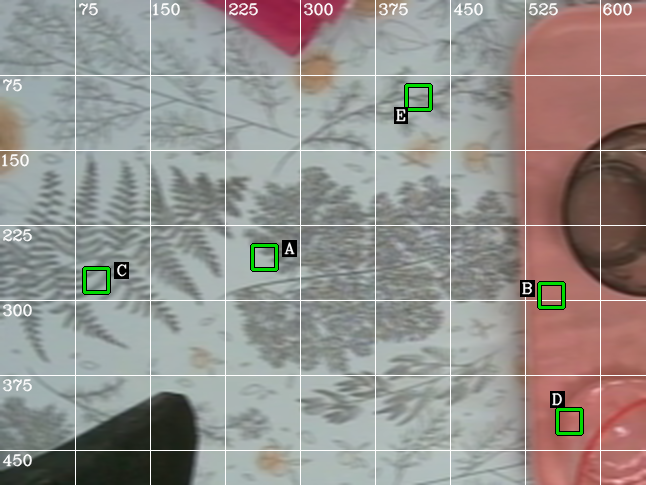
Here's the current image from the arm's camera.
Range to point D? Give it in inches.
approximately 15.3 in
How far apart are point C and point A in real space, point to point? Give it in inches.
approximately 3.6 in
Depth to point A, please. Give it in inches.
approximately 16.1 in
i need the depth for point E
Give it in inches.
approximately 15.8 in
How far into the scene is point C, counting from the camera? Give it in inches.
approximately 16.5 in
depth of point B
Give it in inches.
approximately 15.3 in
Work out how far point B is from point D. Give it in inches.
approximately 2.7 in
